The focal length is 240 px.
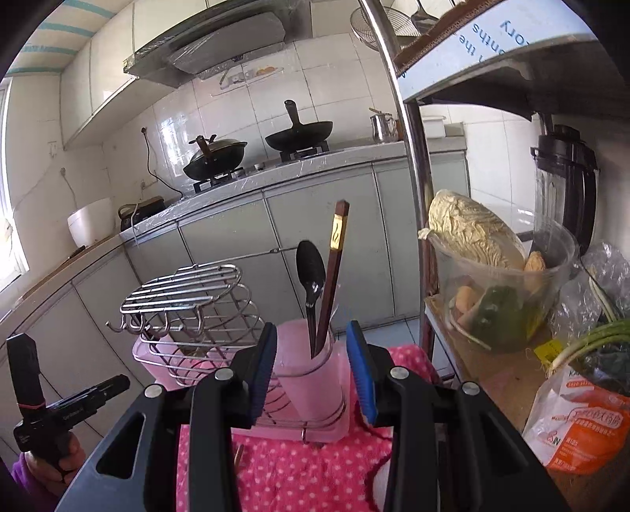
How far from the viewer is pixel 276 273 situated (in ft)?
3.097

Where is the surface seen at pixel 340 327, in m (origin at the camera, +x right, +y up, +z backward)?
(0.123, -0.270, -1.066)

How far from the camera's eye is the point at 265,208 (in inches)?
32.76

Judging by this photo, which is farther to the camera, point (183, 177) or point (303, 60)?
point (183, 177)

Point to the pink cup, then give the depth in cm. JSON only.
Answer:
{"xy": [311, 378], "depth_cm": 19.5}

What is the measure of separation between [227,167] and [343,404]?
3.513 ft

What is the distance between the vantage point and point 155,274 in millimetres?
967

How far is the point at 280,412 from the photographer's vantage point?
256 mm

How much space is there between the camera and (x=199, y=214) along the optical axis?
84.1 cm

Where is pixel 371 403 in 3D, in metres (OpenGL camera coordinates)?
(0.019, -0.045, -0.070)

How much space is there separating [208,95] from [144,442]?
158.7 centimetres

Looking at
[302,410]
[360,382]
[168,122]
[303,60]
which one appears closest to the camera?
[360,382]

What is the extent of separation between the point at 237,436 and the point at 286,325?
0.698ft

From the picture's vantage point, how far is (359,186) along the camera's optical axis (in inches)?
30.88

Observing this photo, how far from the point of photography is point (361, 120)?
113.6 cm

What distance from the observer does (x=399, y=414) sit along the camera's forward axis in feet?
0.205

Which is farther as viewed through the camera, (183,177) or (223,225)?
(183,177)

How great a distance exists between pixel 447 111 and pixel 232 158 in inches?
37.34
